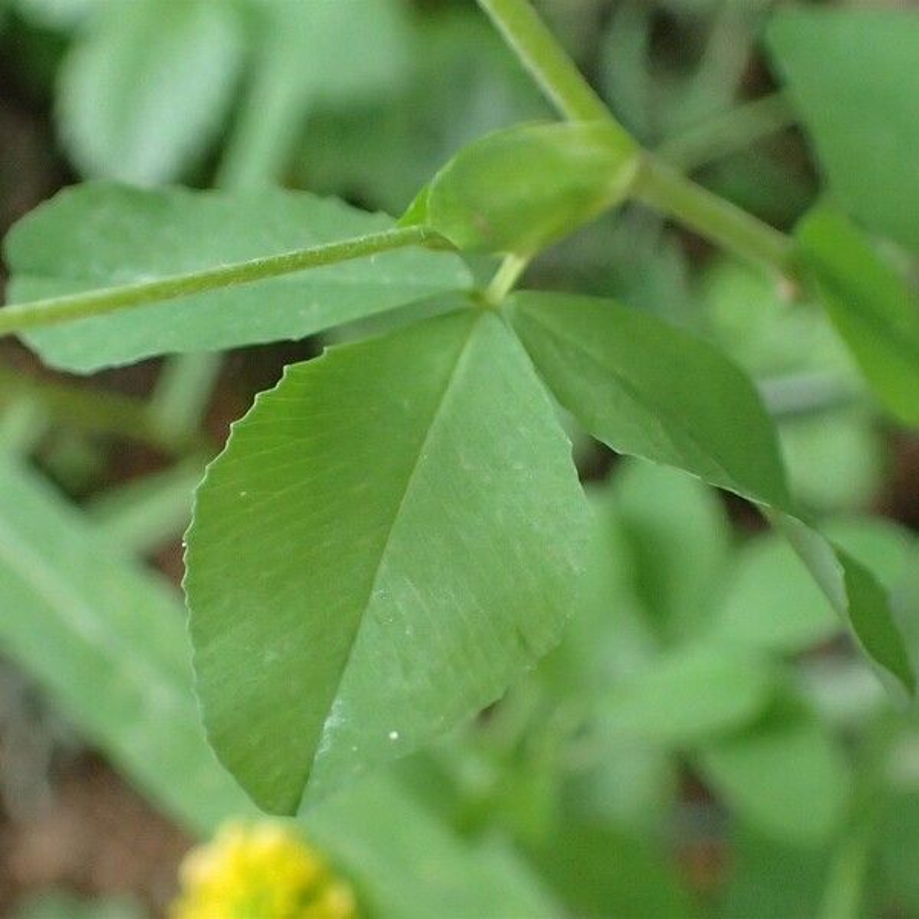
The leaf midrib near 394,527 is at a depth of 63 mm.
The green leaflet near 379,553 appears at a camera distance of 63 mm.
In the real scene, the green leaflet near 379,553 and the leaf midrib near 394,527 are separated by 1 mm, point to point.
